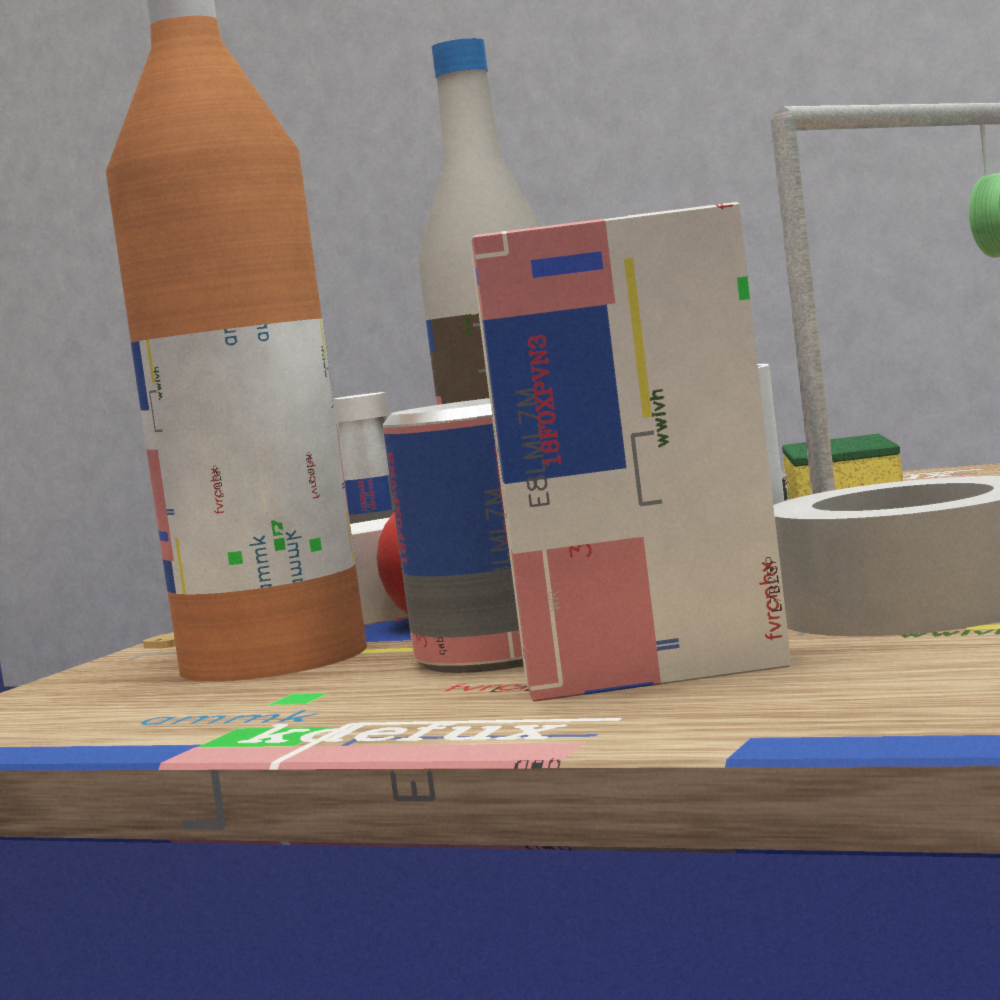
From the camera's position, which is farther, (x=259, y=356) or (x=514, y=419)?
(x=259, y=356)

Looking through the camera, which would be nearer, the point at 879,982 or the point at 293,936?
the point at 879,982

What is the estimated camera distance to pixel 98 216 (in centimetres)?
553.9

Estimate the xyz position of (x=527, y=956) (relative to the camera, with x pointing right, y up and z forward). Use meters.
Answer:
(0.045, -0.745, 2.868)

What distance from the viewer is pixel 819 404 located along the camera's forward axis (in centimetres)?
88.8

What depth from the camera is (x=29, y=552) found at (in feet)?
19.568

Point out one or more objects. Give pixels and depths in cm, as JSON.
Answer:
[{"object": "bottle", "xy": [231, 365], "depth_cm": 76.8}]

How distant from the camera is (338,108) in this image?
4946 millimetres

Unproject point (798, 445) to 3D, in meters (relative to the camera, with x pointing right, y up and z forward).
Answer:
(0.200, 0.036, 1.176)

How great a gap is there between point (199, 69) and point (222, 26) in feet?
15.002

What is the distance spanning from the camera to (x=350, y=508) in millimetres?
988

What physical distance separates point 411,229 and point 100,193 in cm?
122.0

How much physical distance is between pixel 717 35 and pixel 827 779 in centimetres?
395.7

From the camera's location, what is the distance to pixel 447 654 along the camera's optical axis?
0.732 metres

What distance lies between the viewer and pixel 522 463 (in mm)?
651

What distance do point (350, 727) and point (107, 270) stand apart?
5.102 meters

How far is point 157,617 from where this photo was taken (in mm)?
5665
